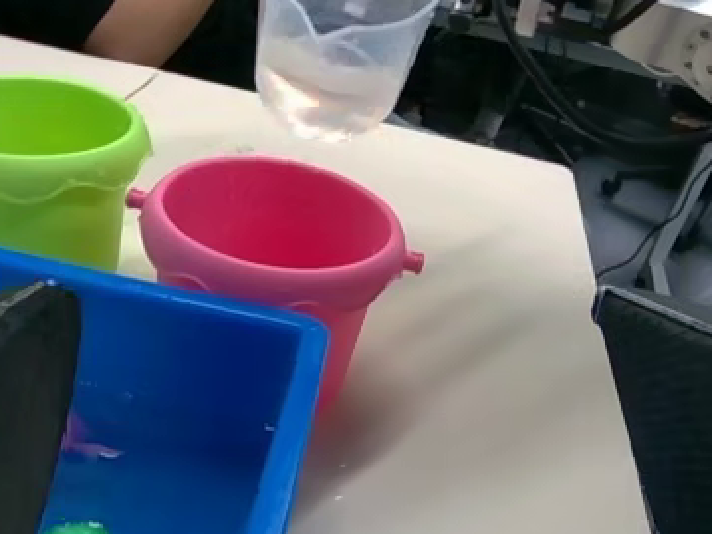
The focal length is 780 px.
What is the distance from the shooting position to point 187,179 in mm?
360

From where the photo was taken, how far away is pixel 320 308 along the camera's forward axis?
0.315 metres

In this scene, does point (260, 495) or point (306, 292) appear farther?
point (306, 292)

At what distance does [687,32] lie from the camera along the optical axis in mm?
397

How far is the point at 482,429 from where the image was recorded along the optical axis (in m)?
0.389

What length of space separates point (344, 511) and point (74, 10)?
741 millimetres

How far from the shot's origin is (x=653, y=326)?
90mm

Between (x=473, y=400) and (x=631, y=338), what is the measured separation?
0.319 m

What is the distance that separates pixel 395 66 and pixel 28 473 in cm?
36.2

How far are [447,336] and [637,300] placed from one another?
360 millimetres

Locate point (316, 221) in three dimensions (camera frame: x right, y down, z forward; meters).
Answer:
(-0.021, -0.023, 0.397)

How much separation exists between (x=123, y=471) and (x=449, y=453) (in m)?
0.151

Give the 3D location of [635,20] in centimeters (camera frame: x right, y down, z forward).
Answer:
(14.4, -12.7, 40.7)

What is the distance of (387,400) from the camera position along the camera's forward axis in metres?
0.395

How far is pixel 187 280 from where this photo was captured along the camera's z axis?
312mm

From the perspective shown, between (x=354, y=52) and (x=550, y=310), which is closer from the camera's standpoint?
(x=354, y=52)

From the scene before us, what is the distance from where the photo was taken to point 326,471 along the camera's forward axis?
34.5cm

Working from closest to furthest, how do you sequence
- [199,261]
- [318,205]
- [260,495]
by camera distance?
[260,495]
[199,261]
[318,205]

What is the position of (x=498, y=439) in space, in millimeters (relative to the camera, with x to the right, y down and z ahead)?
(69, 85, 385)

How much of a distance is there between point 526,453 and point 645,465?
29.9 cm

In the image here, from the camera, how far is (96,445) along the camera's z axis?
31.7cm

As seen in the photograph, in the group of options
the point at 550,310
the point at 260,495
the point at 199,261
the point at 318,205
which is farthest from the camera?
the point at 550,310
